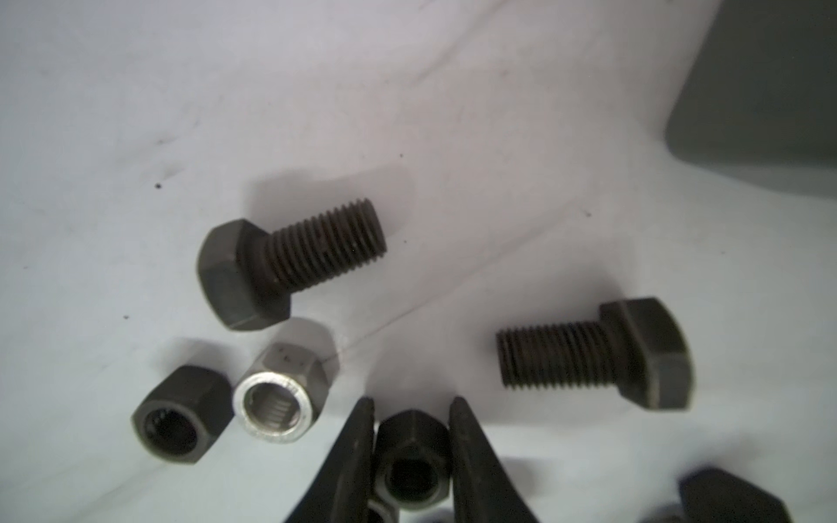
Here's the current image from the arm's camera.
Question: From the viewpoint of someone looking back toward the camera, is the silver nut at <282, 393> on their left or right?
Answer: right

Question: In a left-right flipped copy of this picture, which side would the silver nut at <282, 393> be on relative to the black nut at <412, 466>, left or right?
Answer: right

